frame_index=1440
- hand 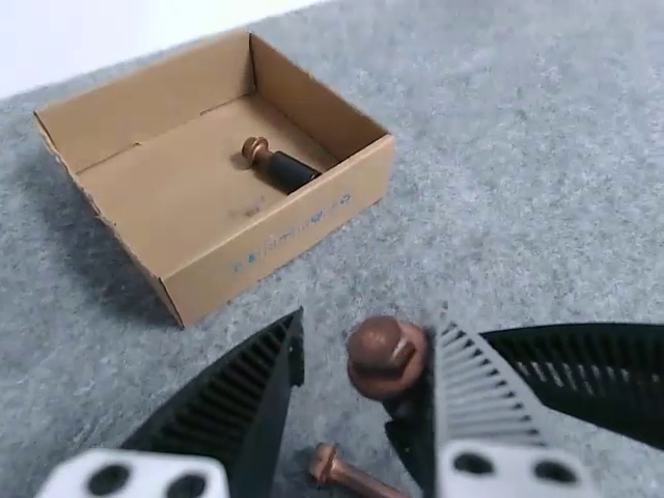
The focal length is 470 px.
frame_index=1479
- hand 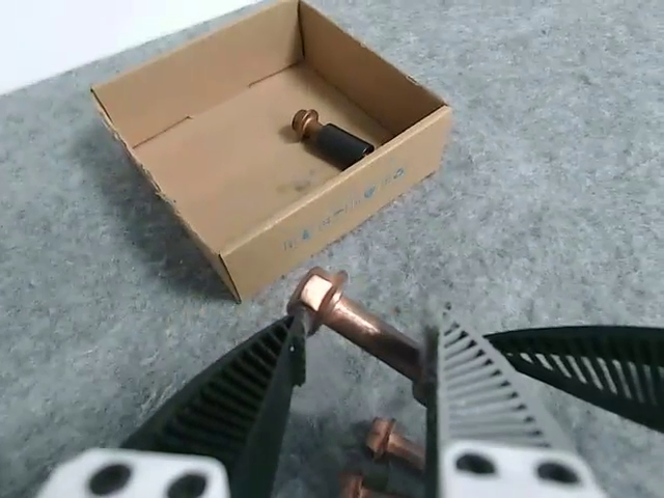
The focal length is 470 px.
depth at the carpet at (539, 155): 294 millimetres
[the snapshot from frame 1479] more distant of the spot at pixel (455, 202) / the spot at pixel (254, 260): the spot at pixel (455, 202)
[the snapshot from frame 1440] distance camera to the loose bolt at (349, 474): 202 millimetres
